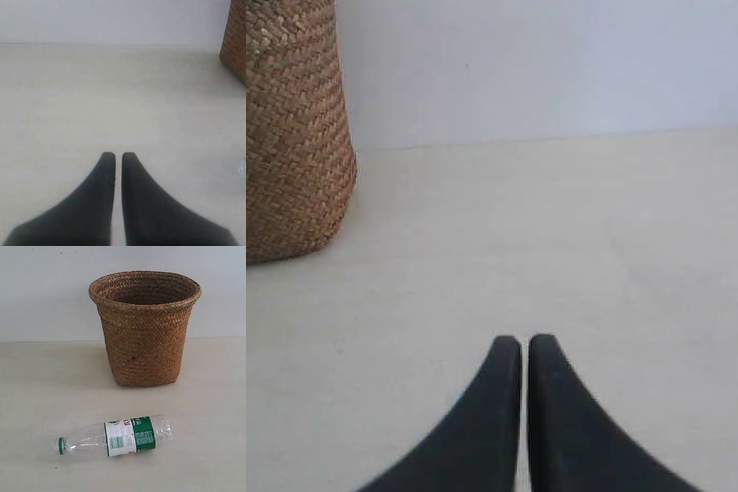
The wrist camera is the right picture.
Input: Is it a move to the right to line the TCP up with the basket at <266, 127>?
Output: No
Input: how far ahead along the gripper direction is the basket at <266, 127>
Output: ~313 mm
